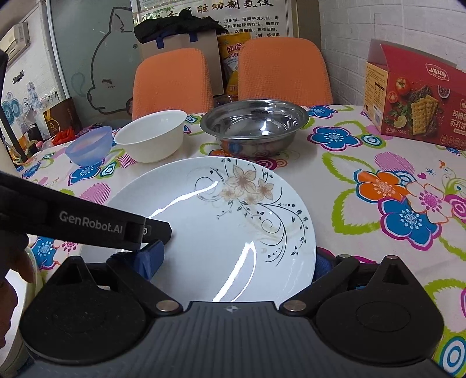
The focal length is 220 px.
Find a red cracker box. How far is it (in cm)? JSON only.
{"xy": [403, 74], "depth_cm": 21.8}
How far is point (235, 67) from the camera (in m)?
1.026
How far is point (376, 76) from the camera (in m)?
0.277
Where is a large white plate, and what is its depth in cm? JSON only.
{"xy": [243, 240], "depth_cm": 15.4}
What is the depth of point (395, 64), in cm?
22.0
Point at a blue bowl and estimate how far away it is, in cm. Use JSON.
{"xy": [91, 147], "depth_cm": 29.6}
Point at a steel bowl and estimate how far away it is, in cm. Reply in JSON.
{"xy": [250, 128], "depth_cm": 30.7}
